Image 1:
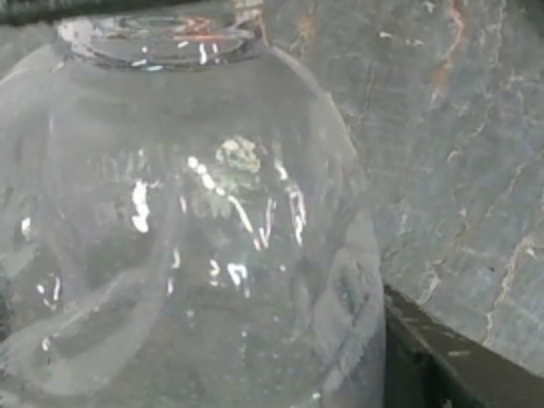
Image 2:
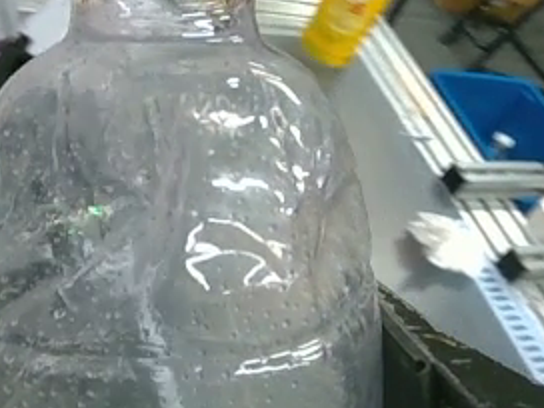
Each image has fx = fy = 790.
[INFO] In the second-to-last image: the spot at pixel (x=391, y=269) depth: 18.8 inches
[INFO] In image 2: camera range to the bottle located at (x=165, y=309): 3.4 inches
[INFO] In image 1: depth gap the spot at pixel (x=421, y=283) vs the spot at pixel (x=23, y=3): 15.9 inches
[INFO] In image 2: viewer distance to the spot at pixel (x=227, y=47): 3.8 inches
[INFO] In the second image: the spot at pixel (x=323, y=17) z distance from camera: 34.8 inches
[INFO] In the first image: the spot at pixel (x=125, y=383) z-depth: 3.4 inches
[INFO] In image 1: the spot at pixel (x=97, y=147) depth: 3.5 inches
